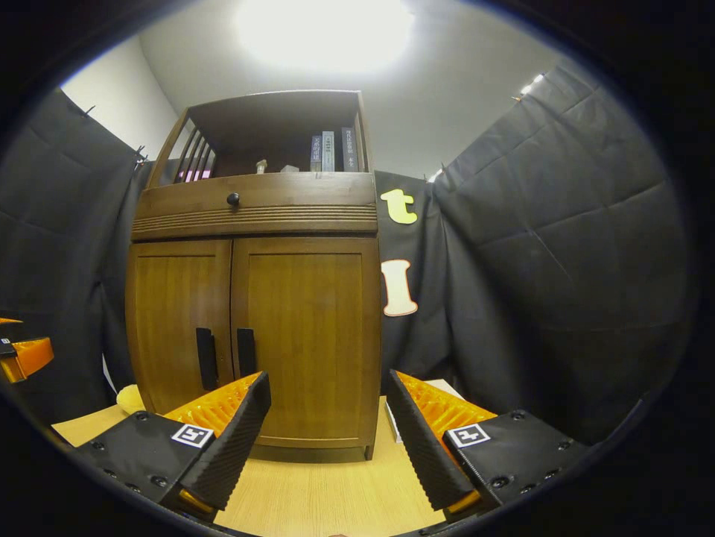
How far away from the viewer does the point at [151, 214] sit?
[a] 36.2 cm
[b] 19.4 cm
[a]

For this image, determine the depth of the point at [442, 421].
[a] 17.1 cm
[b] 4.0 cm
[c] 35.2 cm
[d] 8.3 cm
[d]

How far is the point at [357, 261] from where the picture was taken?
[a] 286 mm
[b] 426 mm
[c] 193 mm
[b]

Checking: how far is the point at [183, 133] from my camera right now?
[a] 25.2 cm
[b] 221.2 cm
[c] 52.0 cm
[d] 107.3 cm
[c]

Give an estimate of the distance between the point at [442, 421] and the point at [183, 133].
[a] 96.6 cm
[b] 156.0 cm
[a]

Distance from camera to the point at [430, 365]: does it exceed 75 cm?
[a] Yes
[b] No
[a]

